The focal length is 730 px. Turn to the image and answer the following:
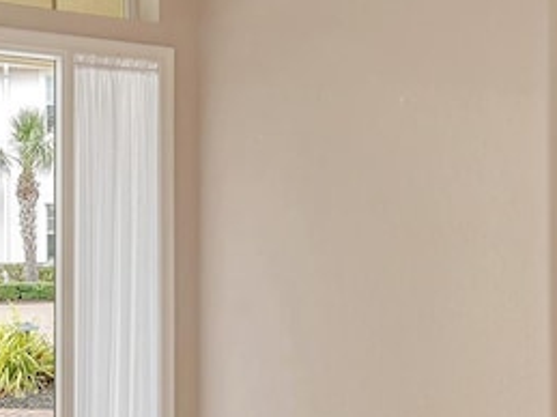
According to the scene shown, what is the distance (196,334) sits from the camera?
307cm

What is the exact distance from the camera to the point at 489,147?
196 centimetres

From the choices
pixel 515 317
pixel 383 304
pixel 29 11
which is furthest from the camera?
pixel 29 11

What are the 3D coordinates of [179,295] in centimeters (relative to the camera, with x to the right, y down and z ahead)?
(-42, 37, 305)

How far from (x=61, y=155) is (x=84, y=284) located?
521 millimetres

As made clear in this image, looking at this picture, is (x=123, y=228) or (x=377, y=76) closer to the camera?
(x=377, y=76)

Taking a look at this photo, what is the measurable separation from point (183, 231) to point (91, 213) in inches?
16.4

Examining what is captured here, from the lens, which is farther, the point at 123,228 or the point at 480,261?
the point at 123,228

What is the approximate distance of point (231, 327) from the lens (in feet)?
9.52

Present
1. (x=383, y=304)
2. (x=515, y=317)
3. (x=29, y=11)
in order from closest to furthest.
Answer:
(x=515, y=317) → (x=383, y=304) → (x=29, y=11)

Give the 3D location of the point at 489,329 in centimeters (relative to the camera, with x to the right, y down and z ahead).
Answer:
(53, 31, 193)

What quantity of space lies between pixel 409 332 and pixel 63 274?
4.53 ft

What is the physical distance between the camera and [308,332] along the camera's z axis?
2516 millimetres

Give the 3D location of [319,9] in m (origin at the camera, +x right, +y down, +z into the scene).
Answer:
(0.12, -0.66, 2.52)

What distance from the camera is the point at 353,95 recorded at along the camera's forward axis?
2.37 meters

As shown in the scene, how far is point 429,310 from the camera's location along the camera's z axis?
2.09 metres

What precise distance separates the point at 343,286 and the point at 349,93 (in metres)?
0.61

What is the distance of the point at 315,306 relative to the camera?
2.49 meters

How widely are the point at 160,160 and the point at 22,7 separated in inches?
31.4

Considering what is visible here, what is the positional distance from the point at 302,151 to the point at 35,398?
16.7 ft

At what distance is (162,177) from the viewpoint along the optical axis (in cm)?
301

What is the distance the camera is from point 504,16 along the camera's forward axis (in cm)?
194
